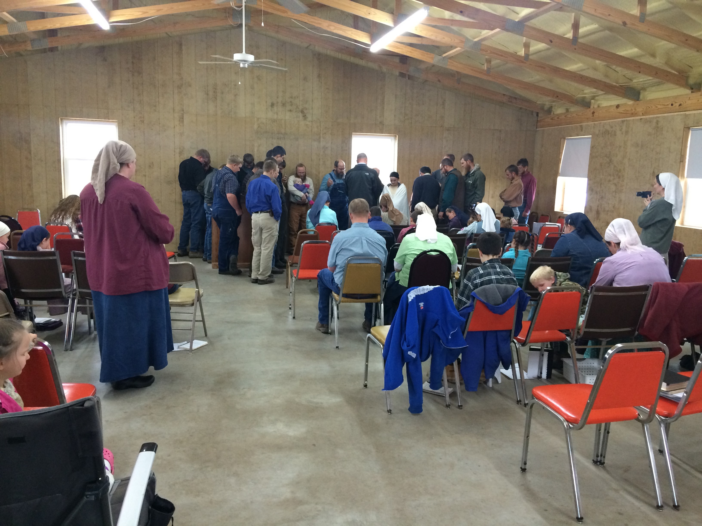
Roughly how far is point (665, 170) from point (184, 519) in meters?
8.01

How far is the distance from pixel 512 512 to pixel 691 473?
1.09 m

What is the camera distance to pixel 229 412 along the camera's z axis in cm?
328

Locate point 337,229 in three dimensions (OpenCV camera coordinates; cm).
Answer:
(-17, -42, 677)

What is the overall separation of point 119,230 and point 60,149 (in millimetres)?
7296

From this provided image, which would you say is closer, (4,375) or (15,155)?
(4,375)

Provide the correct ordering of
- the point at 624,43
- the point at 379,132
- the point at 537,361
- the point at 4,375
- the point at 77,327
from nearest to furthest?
1. the point at 4,375
2. the point at 537,361
3. the point at 77,327
4. the point at 624,43
5. the point at 379,132

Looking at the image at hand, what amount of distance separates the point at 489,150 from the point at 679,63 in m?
4.31

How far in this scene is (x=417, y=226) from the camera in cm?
426

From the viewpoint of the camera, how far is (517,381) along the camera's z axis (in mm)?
3695

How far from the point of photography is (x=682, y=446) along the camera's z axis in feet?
9.82

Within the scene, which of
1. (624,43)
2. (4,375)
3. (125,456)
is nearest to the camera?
(4,375)

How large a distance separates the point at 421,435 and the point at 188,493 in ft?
4.23

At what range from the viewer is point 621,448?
2.94 metres

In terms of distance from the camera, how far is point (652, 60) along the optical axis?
7.32m

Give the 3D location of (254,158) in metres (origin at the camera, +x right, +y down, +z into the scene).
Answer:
(-1.83, -1.98, 10.25)

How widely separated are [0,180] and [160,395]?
7.61 meters

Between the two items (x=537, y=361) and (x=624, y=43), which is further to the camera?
(x=624, y=43)

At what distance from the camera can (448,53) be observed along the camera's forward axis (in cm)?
853

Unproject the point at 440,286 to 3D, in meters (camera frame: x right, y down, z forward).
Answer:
(0.54, 0.14, 3.25)

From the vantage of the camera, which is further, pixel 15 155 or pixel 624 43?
pixel 15 155

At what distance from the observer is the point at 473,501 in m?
2.42

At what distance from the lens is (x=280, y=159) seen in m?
8.38
